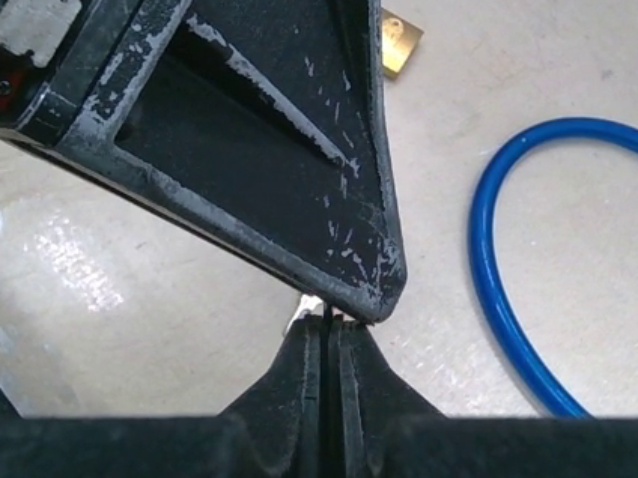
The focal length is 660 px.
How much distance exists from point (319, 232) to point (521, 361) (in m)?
0.218

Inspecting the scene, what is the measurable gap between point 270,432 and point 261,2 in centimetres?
6.8

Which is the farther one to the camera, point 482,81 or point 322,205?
point 482,81

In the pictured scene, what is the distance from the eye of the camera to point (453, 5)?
39.5 centimetres

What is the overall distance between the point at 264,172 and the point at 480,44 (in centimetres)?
31.4

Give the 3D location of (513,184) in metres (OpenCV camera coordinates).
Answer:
(0.107, -0.030, 0.355)

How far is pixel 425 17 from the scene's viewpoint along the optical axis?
0.388m

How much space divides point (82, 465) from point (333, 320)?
0.101 m

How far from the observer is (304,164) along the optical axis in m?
0.119

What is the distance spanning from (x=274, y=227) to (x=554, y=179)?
0.284m

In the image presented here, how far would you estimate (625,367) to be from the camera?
327 millimetres

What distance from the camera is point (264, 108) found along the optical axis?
4.26 inches

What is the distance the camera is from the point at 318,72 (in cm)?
11.7

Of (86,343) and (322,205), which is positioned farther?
(86,343)

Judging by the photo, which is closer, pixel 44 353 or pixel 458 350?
pixel 44 353

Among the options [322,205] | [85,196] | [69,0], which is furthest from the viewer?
[85,196]

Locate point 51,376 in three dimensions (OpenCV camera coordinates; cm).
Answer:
(-11.1, 5.7, 27.9)

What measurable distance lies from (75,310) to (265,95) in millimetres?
217

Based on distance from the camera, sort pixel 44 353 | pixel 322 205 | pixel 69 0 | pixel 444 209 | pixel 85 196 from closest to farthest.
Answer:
pixel 69 0
pixel 322 205
pixel 44 353
pixel 85 196
pixel 444 209

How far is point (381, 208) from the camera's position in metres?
0.133

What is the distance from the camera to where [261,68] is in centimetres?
10.9

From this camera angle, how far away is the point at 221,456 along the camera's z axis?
0.034m

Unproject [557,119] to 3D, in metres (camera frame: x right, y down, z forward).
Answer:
(0.137, -0.069, 0.366)
